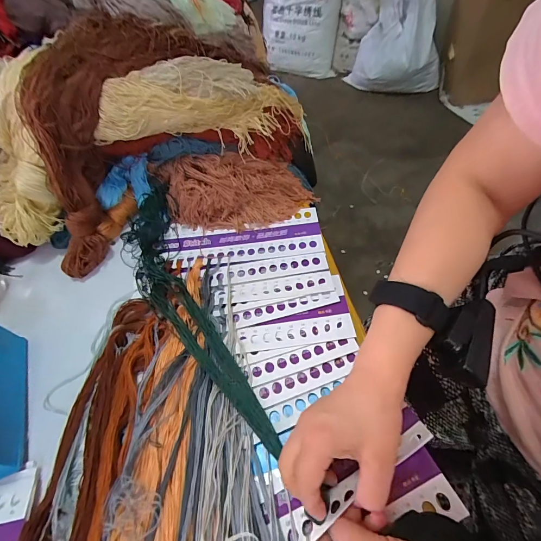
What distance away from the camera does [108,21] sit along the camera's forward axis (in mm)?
365

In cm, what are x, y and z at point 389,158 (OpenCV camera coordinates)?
(48.4, -45.3, 132.9)

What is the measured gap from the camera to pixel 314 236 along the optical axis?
1.403 ft

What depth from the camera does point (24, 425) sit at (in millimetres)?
320

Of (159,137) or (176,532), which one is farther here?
(159,137)

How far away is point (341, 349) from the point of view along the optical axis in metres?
0.337

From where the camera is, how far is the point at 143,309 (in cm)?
37.3

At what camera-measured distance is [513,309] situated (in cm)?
33.0

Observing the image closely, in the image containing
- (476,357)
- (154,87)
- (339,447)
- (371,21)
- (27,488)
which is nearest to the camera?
(339,447)

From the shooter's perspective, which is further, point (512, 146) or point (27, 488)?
point (27, 488)

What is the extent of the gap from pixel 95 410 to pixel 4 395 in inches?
3.40

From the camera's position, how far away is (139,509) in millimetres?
260

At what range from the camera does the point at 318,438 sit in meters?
0.237

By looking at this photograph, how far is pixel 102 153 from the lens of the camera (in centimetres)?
40.5

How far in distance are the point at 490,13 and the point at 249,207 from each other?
1.498 meters

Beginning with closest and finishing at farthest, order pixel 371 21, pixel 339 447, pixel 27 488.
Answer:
pixel 339 447 < pixel 27 488 < pixel 371 21

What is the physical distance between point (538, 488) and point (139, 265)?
1.611 feet

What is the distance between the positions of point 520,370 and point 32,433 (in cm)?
46.9

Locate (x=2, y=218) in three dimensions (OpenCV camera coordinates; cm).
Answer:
(-33.5, -6.5, 41.0)

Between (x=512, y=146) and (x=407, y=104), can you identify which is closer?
(x=512, y=146)

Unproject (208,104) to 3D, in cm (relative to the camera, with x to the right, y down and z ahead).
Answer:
(-7.3, -19.6, 38.6)

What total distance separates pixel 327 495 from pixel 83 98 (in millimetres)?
462

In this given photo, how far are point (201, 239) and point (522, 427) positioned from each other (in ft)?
1.322
